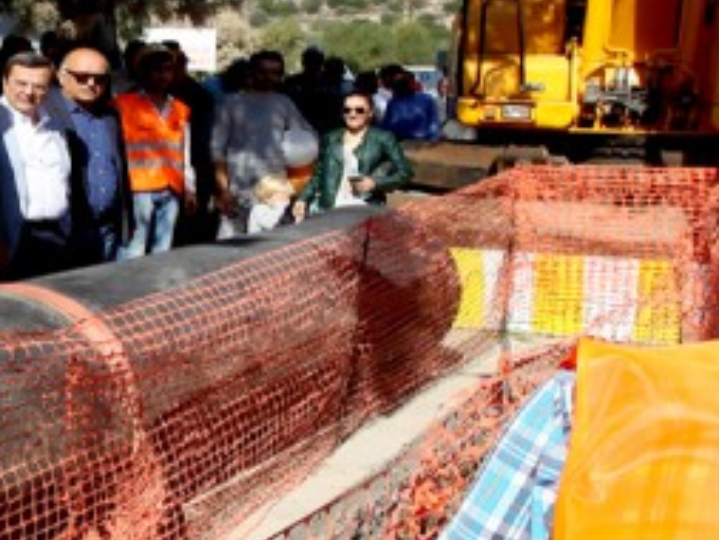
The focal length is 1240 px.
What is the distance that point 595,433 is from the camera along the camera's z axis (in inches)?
53.7

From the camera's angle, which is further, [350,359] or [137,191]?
[137,191]

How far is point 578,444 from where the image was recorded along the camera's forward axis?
137 cm

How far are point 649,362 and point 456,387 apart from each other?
17.7 feet

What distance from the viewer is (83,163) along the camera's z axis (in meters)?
6.31

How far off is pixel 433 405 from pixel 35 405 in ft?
9.73

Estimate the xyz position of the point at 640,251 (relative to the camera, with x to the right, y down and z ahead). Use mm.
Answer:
(1675, -110, 7274)

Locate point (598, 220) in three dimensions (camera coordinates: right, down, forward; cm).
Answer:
(145, -30, 741)

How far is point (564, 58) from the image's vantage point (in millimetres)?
8741

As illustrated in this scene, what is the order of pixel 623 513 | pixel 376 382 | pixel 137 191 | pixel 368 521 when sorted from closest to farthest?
pixel 623 513 → pixel 368 521 → pixel 376 382 → pixel 137 191

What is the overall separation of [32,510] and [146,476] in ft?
1.57

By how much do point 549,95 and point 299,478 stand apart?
13.7ft

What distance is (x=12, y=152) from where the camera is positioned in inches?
222

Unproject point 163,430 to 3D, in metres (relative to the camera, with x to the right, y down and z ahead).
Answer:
(-0.66, 0.54, 4.33)

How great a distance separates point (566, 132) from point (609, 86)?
49 centimetres

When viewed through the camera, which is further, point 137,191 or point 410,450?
point 137,191

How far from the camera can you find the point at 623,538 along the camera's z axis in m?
1.28

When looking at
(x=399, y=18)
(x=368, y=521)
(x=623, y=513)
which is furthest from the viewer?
(x=399, y=18)

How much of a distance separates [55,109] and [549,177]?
3.07 meters

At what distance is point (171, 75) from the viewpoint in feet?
25.8

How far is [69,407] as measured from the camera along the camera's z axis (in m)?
3.91

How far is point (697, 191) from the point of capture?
7.24 meters

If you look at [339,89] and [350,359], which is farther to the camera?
[339,89]
